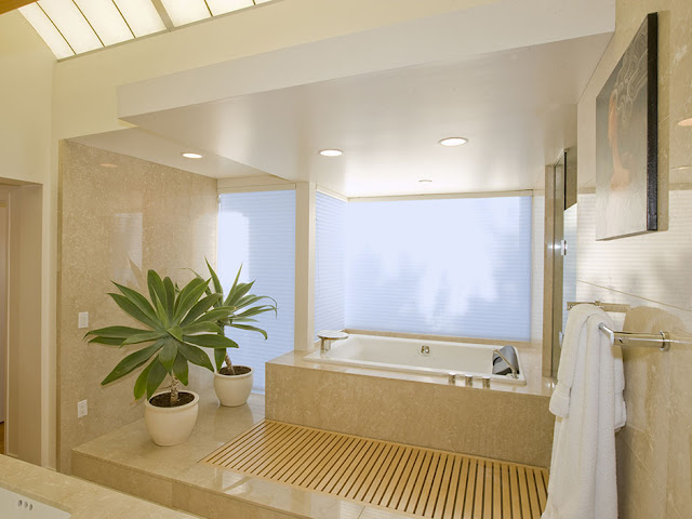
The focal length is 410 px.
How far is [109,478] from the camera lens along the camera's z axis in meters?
2.53

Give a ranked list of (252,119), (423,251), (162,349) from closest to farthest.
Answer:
1. (252,119)
2. (162,349)
3. (423,251)

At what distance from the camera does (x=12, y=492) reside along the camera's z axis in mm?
1096

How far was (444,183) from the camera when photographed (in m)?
3.63

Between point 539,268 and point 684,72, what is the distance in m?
2.83

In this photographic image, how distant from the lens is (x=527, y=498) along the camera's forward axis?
2.09 m

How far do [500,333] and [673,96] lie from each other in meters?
3.38

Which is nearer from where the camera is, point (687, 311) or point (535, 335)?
point (687, 311)

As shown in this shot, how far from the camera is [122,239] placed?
3.10 meters

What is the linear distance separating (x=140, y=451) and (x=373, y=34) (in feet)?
9.12

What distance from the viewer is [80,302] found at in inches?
110

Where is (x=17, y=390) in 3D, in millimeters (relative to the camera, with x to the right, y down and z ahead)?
(-2273, 910, 2826)

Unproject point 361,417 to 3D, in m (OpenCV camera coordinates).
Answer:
(0.11, 1.09, 2.82)

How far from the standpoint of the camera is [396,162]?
9.50ft

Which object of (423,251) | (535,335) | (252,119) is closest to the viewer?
(252,119)

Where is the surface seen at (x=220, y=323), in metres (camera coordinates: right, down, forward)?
(-0.99, 0.50, 3.19)

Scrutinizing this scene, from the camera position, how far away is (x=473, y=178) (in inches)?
135

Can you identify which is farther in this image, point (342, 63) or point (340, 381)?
point (340, 381)

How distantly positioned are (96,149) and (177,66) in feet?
3.23

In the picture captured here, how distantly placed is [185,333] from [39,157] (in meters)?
1.50

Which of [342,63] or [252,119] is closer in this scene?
[342,63]

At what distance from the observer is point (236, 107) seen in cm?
185

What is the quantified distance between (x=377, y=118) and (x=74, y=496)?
5.92ft
